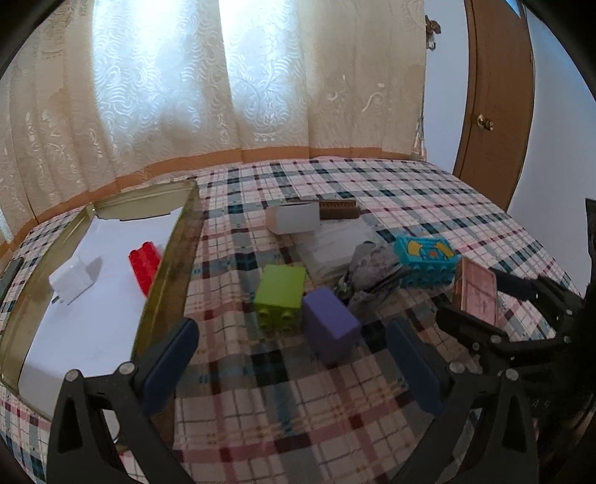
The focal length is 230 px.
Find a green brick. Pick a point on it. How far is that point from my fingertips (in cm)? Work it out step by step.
Where the fingertips would meet: at (291, 314), depth ≈ 13.1 cm
Green brick: at (281, 290), depth ≈ 15.4 cm
Forward = object depth − fingertip depth = 15.4 − 13.1 = 2.3 cm
Right of the fingertips ≈ -0.6 cm
Down from the fingertips ≈ -1.0 cm
Distance = √(forward² + right² + down²) = √(2.3² + (-0.6)² + (-1.0)²) = 2.6 cm
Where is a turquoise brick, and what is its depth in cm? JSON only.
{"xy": [426, 258], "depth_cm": 18.0}
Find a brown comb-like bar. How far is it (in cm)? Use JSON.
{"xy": [339, 209], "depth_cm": 27.5}
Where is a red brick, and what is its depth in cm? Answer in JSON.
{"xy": [145, 266], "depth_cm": 17.7}
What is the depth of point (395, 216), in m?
0.29
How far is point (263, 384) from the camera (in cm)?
13.1
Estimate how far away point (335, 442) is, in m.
0.10
